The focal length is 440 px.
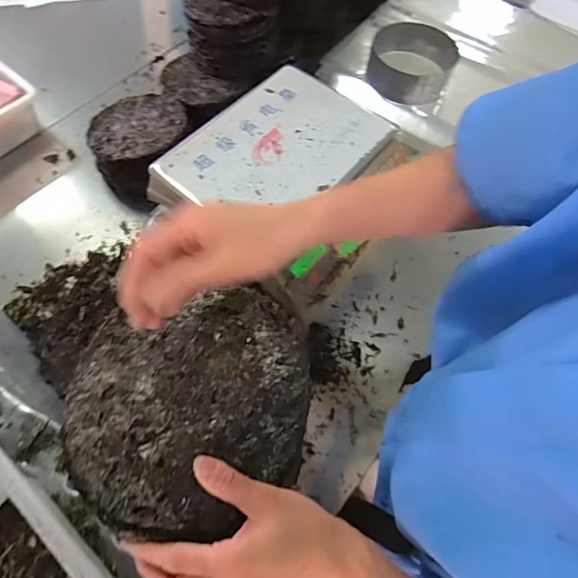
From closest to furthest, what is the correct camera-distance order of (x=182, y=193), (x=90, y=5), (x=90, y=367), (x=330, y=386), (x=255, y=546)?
(x=255, y=546) → (x=90, y=367) → (x=182, y=193) → (x=330, y=386) → (x=90, y=5)

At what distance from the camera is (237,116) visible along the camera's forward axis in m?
0.618

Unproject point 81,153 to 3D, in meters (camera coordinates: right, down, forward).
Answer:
(-0.423, -0.276, 0.870)

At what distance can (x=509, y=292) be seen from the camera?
325 mm

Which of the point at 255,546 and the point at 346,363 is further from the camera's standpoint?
the point at 346,363

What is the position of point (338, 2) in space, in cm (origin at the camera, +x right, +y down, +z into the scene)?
(10.8, -63.4, 93.7)

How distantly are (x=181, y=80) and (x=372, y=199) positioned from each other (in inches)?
26.67

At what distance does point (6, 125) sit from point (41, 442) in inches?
24.97

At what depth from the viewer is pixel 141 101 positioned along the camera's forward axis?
82.1cm

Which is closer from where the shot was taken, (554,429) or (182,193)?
(554,429)

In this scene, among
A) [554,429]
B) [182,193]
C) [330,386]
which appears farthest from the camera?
[330,386]

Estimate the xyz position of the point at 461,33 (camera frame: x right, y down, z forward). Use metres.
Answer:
(0.421, -0.629, 1.056)

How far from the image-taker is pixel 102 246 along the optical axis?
796 mm

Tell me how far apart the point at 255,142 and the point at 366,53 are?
54.8cm

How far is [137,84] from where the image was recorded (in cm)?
93.9

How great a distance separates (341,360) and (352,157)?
1.068ft

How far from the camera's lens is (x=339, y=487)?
660 millimetres

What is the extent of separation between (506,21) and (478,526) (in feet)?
4.124

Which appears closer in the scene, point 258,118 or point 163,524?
point 163,524

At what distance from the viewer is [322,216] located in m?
0.310

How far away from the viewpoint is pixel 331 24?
97.1 cm

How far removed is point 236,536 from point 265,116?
52.3cm

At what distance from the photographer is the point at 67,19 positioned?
3.446 ft
